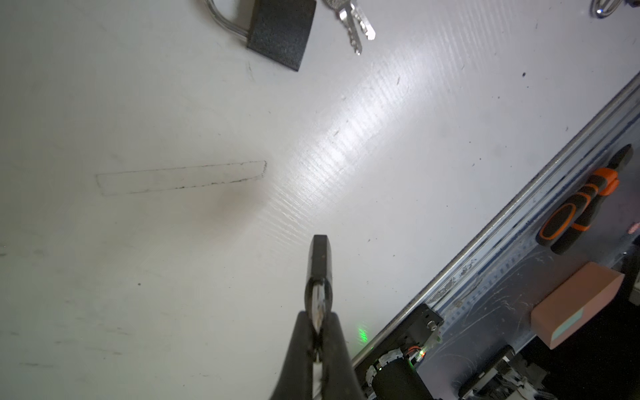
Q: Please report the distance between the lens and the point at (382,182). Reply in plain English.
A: Maybe 189 mm.
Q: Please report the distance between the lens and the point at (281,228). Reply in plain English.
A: Maybe 173 mm.
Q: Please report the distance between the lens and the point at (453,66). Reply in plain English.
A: Maybe 165 mm.
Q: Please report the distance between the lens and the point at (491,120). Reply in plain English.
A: Maybe 202 mm.
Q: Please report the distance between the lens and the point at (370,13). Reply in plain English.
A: Maybe 131 mm.
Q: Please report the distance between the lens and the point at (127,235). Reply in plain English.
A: Maybe 137 mm.
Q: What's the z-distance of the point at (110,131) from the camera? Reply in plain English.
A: I'd say 113 mm.
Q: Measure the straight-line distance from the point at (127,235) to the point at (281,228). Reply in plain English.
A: Around 96 mm.
